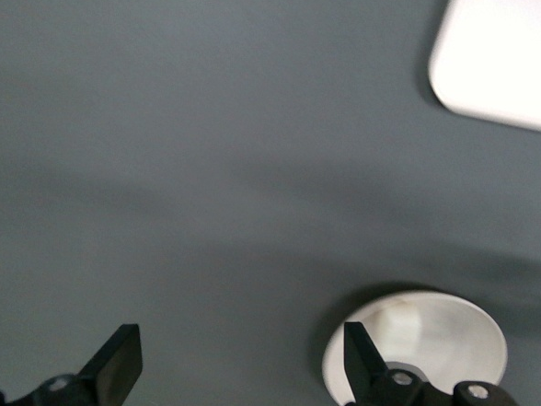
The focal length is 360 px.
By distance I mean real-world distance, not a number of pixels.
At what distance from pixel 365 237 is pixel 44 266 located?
35.5 centimetres

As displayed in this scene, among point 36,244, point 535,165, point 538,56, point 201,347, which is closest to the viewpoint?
point 538,56

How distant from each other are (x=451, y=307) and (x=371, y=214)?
14.6cm

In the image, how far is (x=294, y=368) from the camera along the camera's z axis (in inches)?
17.30

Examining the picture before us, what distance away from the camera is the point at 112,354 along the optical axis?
124 mm

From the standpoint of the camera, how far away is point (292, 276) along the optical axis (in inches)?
15.41

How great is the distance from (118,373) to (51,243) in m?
0.31

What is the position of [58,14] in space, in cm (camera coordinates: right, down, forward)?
(-18.0, -16.0, 30.2)

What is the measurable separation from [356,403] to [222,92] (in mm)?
286

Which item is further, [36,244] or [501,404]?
[36,244]

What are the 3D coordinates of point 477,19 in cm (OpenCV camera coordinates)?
(17.0, -15.0, 29.5)

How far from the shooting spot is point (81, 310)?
1.356 feet

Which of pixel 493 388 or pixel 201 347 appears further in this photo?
pixel 201 347

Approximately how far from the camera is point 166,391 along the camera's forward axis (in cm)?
45.8

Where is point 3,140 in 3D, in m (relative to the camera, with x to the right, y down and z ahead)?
(-0.260, -0.061, 0.342)

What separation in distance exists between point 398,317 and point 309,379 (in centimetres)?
14.2

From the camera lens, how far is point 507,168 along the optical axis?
344 millimetres

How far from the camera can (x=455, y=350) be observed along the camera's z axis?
0.41 meters

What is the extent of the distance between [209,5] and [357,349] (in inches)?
11.33

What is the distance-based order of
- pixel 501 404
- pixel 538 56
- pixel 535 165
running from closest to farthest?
pixel 501 404, pixel 538 56, pixel 535 165

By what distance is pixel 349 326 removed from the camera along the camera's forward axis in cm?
14.2

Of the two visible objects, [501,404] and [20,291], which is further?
[20,291]

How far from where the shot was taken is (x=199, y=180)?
35.3 cm
